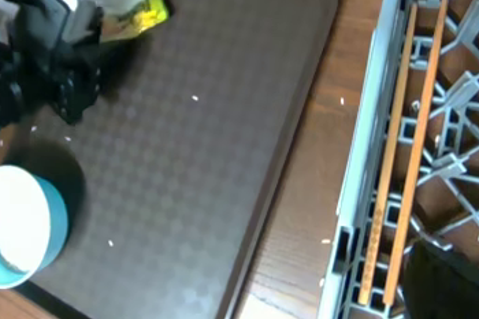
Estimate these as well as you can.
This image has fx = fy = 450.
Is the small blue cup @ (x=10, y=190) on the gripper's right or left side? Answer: Left
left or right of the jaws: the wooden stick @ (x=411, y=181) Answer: Right
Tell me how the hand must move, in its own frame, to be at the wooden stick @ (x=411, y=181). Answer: Right 17.1 cm, down 10.8 cm, forward 21.2 cm
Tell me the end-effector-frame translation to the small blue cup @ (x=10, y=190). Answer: Left 18.4 cm, down 19.5 cm, forward 32.6 cm
